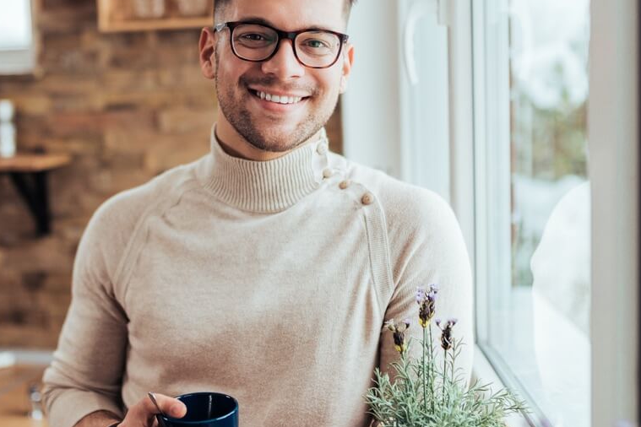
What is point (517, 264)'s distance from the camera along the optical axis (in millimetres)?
1486

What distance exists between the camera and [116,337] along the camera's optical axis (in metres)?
1.50

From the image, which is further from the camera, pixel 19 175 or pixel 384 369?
pixel 19 175

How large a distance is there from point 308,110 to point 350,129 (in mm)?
816

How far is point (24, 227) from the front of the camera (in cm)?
262

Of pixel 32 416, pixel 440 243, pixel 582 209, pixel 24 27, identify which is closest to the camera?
pixel 582 209

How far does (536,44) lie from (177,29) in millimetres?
1378

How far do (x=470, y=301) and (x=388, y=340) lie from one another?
13 cm

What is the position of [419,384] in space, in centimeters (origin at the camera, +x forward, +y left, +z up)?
(107, -11, -20)

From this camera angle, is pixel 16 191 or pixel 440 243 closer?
pixel 440 243

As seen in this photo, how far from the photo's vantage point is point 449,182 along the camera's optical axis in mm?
1758

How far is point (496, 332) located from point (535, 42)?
56 centimetres

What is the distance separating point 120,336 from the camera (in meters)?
1.50

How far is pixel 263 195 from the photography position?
141 cm

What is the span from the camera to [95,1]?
2495mm

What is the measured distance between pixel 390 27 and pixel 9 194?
48.3 inches

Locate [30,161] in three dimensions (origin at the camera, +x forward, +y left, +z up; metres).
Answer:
(2.42, 0.78, 0.14)

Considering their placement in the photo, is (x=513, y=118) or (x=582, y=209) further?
(x=513, y=118)

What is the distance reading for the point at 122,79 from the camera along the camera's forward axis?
2.51 meters

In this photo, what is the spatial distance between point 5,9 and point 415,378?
6.54 ft

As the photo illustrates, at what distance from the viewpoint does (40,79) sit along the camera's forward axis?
8.36ft

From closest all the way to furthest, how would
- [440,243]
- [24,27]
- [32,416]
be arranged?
[440,243]
[32,416]
[24,27]

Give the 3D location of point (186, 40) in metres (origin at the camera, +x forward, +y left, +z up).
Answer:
(2.45, 0.36, 0.47)
